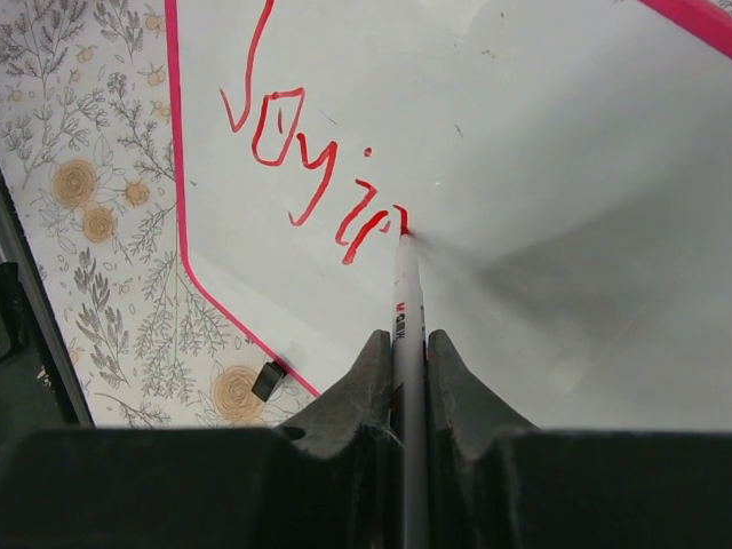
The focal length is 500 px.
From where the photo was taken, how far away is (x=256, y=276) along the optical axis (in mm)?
289

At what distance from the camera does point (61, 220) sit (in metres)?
0.41

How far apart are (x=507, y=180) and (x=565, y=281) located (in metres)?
0.04

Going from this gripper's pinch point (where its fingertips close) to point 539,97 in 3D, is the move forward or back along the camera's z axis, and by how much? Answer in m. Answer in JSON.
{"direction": "back", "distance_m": 0.019}

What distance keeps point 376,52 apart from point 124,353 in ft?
1.06

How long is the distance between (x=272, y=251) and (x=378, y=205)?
0.289 feet

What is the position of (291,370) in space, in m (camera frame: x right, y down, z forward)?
(-0.048, 0.063, 0.329)

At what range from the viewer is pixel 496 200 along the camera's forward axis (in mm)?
157

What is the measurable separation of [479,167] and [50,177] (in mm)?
393

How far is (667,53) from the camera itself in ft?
0.34

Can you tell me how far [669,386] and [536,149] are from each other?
0.09 metres

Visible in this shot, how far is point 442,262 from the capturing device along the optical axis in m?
0.19

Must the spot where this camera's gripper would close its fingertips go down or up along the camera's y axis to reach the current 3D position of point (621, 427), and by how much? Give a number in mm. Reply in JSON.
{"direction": "down", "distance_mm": 37}

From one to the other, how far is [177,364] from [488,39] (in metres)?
0.33

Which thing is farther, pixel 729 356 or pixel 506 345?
pixel 506 345

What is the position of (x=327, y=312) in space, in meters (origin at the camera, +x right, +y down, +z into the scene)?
(-0.019, 0.020, 0.262)

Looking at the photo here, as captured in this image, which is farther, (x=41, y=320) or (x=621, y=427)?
(x=41, y=320)

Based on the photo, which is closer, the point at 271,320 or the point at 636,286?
the point at 636,286

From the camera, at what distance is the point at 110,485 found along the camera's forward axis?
0.107 feet

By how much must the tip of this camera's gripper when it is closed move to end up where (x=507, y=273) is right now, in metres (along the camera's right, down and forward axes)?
(0.036, -0.020, 0.022)

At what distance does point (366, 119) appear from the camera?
6.83 inches

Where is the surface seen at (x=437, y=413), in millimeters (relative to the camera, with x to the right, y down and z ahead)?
(13, 25, 89)

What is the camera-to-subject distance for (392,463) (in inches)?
3.70

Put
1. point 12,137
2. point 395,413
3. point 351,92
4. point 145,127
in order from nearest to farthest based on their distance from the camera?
point 395,413 < point 351,92 < point 145,127 < point 12,137

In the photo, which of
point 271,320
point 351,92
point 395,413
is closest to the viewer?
point 395,413

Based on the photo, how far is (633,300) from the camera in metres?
0.14

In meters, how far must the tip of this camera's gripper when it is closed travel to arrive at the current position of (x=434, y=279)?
0.05
